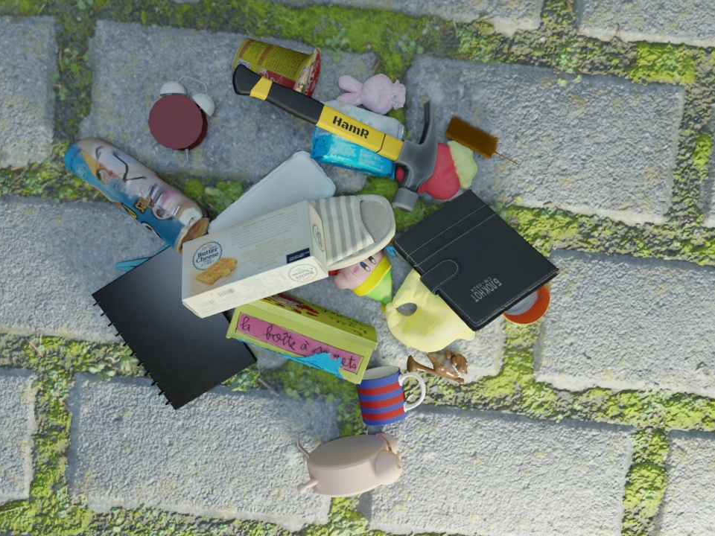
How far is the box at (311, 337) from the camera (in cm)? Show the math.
Endpoints: (234, 309), (369, 358)
Physical span ~ 22.5 cm
Span in pixels = sqrt((369 - 234)**2 + (358 - 309)**2) = 144 px
Focal length ~ 680 px
Depth = focal length * physical span / span in pixels = 680 * 22.5 / 144 = 106.2 cm
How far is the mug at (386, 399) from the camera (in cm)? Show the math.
Endpoints: (356, 390), (426, 390)
Physical span ~ 11.1 cm
Span in pixels = 426 - 356 = 70 px
Depth = focal length * physical span / span in pixels = 680 * 11.1 / 70 = 107.8 cm
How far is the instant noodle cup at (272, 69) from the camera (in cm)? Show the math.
Endpoints: (232, 64), (318, 78)
Physical span ~ 13.3 cm
Span in pixels = sqrt((318 - 232)**2 + (78 - 64)**2) = 87 px
Depth = focal length * physical span / span in pixels = 680 * 13.3 / 87 = 104.0 cm
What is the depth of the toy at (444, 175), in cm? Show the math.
Endpoints: (399, 180), (461, 144)
Physical span ~ 11.5 cm
Span in pixels = sqrt((461 - 399)**2 + (180 - 144)**2) = 72 px
Depth = focal length * physical span / span in pixels = 680 * 11.5 / 72 = 108.6 cm
